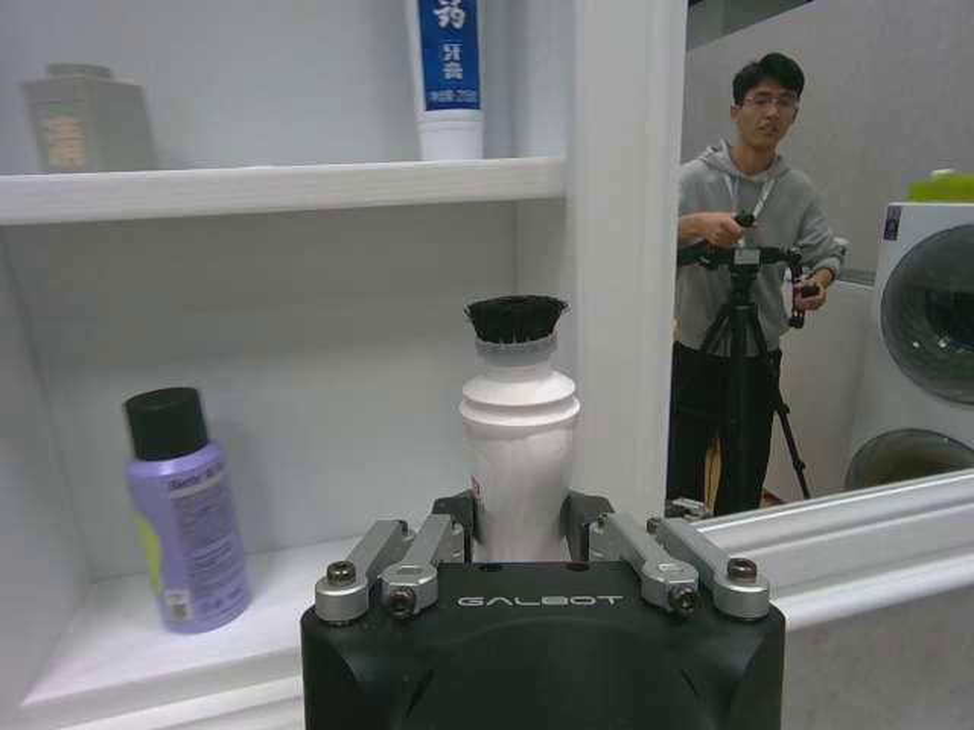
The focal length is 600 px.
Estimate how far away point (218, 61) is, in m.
0.290
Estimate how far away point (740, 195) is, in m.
1.487
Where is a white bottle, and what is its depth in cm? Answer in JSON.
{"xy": [518, 435], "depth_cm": 19.0}
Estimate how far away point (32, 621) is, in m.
0.282
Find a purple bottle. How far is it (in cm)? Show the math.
Position in the image: (186, 510)
Edge pixels: (155, 390), (215, 629)
Size in the image = √((215 - 155)² + (629 - 390)²) = 246 px
True size ≈ 12.6 cm
Depth = focal length · true size / size in the image = 600 · 12.6 / 246 = 30.7 cm
